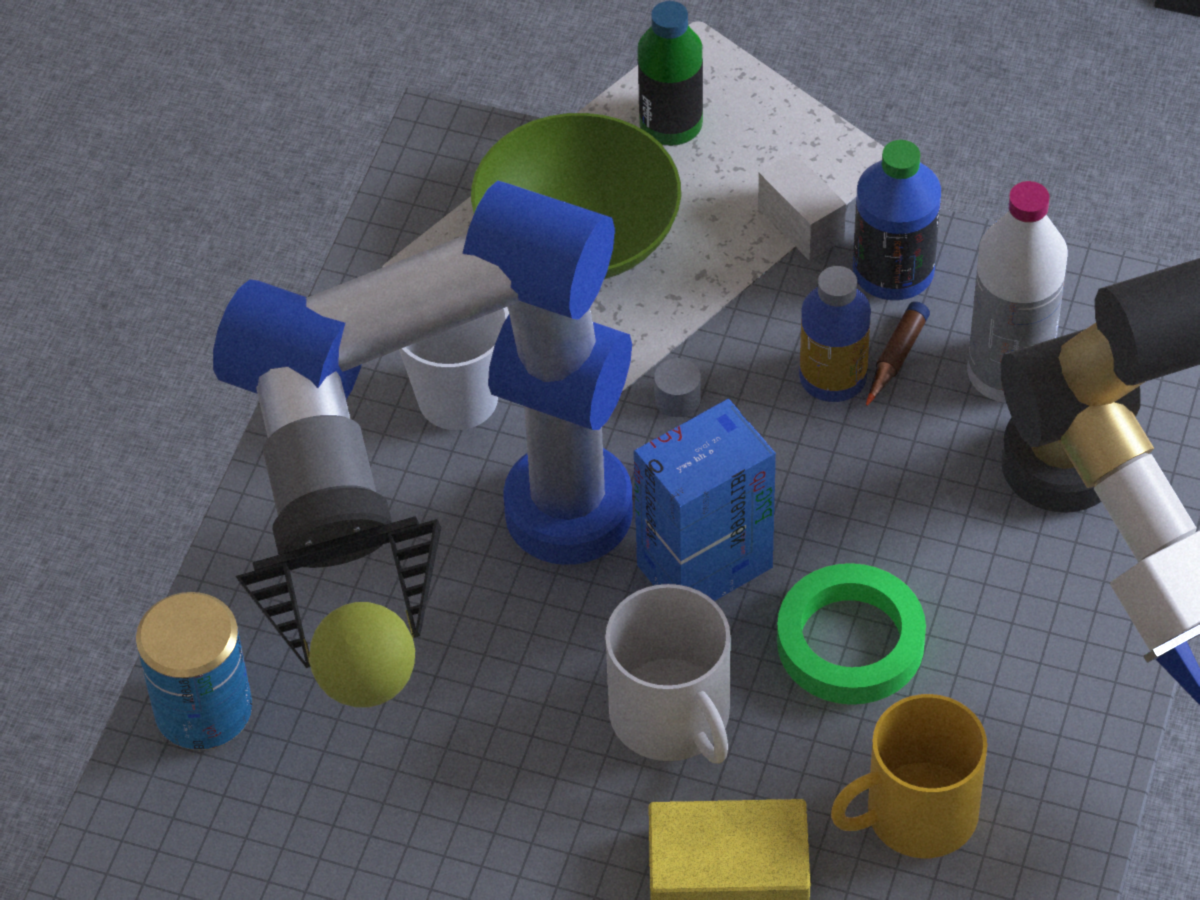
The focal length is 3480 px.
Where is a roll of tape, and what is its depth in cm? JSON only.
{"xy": [851, 678], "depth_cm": 259.5}
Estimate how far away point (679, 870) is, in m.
2.48
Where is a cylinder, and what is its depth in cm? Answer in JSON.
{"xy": [677, 387], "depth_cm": 275.2}
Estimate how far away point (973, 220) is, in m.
2.88
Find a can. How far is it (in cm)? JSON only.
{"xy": [194, 670], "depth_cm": 251.4}
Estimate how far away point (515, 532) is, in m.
2.69
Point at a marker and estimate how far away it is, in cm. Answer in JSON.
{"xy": [898, 347], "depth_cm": 278.4}
